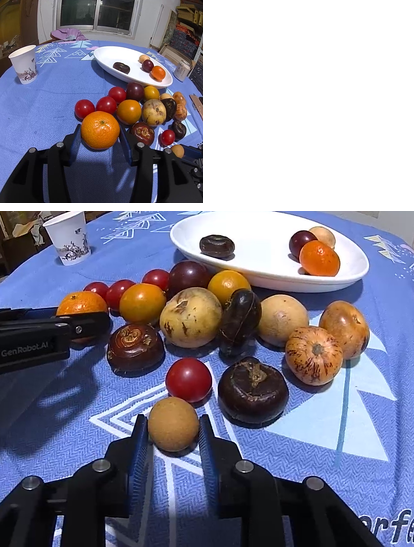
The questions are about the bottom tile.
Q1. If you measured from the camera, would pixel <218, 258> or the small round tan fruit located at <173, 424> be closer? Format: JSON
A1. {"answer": "small round tan fruit located at <173, 424>"}

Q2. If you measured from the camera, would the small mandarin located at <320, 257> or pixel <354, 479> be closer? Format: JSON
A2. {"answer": "pixel <354, 479>"}

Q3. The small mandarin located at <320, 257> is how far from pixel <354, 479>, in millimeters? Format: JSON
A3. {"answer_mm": 199}

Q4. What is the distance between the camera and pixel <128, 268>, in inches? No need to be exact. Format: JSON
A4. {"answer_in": 10}

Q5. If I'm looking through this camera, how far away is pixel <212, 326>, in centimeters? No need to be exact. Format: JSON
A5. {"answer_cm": 15}

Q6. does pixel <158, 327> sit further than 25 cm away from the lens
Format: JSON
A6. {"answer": false}

